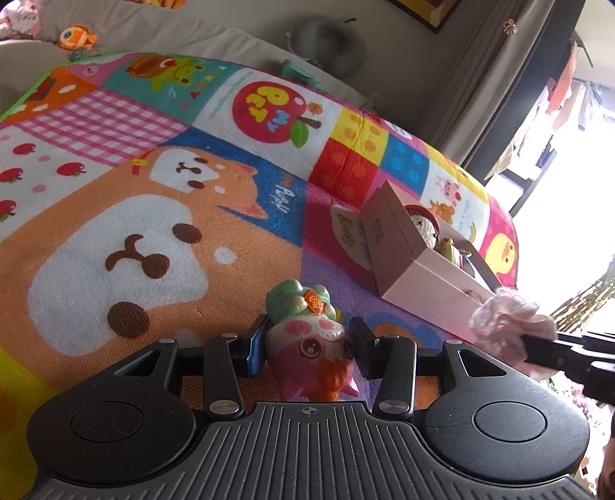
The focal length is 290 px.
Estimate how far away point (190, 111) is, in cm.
36.8
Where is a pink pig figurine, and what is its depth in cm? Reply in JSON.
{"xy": [310, 360], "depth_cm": 11.3}
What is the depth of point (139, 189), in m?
0.20
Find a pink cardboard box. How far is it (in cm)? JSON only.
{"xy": [415, 278], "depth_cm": 25.1}
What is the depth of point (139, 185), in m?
0.21
